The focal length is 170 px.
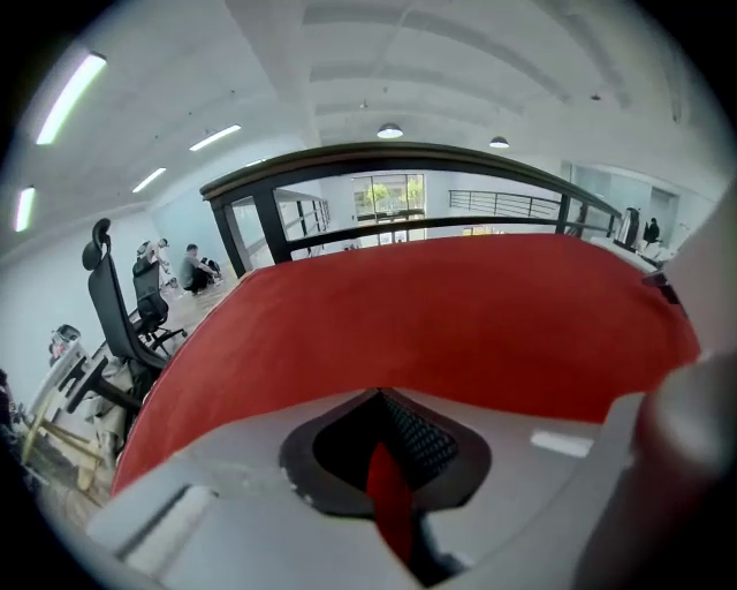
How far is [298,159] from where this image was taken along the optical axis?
0.352 meters

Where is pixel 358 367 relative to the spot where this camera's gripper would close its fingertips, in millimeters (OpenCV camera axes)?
(-20, 1, 31)

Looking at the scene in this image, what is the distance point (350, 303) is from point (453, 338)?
0.129 meters

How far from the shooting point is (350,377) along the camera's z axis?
13.3 centimetres

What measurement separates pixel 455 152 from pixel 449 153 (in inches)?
0.97

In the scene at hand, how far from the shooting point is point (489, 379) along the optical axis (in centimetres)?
11.4

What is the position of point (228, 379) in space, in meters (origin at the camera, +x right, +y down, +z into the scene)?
(-0.142, 0.076, 0.133)

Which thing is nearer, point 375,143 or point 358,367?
point 358,367

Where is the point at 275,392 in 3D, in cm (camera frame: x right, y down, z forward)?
(-8.1, 7.5, 12.4)

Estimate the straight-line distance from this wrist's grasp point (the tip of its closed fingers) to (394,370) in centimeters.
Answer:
2.7

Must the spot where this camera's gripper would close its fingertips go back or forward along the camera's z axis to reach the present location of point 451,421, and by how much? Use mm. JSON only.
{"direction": "back", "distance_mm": 44}

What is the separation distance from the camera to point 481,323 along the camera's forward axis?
0.545ft

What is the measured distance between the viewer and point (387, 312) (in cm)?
19.9

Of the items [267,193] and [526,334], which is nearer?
[526,334]

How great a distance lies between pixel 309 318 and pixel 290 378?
8.3 centimetres

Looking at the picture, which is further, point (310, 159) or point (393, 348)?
point (310, 159)

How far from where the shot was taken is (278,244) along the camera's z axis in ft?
1.547

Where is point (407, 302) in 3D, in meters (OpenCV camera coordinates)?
(0.042, 0.001, 0.212)

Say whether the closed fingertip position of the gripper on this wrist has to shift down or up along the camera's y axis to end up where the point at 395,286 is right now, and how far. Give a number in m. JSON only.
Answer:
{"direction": "up", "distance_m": 0.076}

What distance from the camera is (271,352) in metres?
0.162

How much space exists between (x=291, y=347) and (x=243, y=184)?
1.600 ft

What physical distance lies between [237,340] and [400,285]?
229mm

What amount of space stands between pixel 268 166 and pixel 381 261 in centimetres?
39.2

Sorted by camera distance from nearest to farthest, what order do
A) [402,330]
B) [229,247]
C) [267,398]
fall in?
[267,398]
[402,330]
[229,247]

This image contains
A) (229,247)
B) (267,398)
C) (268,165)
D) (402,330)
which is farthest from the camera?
(229,247)

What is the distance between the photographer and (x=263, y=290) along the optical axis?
0.952 feet

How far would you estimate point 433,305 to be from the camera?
20.0cm
